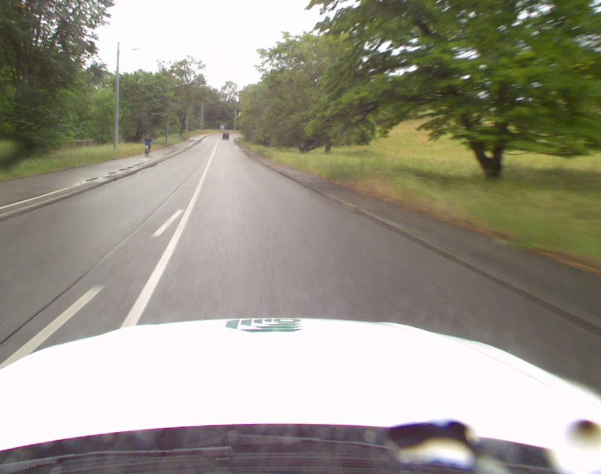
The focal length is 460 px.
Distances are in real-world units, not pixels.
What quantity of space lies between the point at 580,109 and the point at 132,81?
178ft

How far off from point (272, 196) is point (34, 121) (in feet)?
58.5

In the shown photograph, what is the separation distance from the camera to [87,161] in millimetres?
25371

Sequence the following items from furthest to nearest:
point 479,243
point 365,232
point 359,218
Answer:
1. point 359,218
2. point 365,232
3. point 479,243

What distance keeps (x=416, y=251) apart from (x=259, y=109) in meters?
41.7

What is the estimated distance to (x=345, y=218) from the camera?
969 cm

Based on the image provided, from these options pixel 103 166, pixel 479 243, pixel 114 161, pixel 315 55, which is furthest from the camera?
pixel 315 55

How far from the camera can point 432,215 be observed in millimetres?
9884

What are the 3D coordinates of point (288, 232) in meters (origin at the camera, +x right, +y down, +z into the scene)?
(-0.23, -0.10, 8.15)

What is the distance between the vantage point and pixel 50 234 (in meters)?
7.89

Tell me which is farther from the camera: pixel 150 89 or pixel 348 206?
pixel 150 89

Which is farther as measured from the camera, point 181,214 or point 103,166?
point 103,166

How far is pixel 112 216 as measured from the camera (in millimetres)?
9747

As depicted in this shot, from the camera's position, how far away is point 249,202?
1218 centimetres

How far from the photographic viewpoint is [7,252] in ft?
21.3

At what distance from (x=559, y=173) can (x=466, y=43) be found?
10245mm

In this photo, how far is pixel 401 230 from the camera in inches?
317

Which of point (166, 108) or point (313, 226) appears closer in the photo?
point (313, 226)

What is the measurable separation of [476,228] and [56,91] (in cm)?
2512

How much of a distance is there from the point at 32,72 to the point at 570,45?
85.6 ft

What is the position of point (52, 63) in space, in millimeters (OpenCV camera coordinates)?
(-13631, -9205, 22834)

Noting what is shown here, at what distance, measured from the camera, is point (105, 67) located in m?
26.5

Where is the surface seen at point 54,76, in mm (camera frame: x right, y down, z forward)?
(-13870, -8776, 23581)
